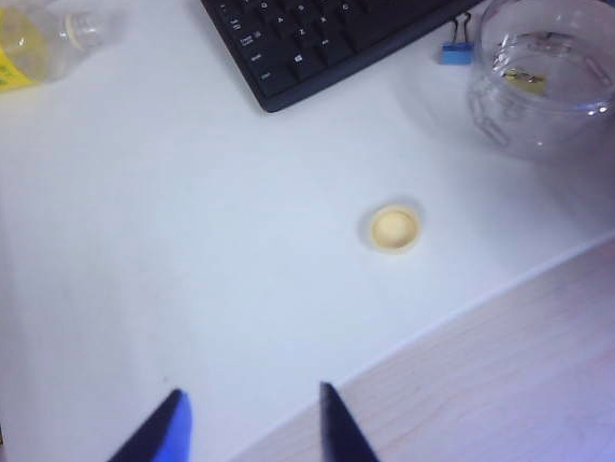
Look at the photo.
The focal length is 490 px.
How far should I advance the hand so its fingertips are level with the blue clip located at column 457, row 53? 12.2 inches more.
In the left-right direction, how far is the keyboard located at column 304, row 15 from the fingers? Looks like 0.3 inches right.
how far do I still have to push forward to be even with the keyboard located at column 304, row 15 Approximately 13.6 inches.
From the wrist cam's point of view, where is the blue clip located at column 457, row 53 relative to the gripper's aim, horizontally and vertically? 4.8 inches right and 0.1 inches up should do it.
In the eye-in-hand camera, how far vertically is the keyboard located at column 304, row 15 from the gripper's approach line? 0.9 inches up in the tool frame.
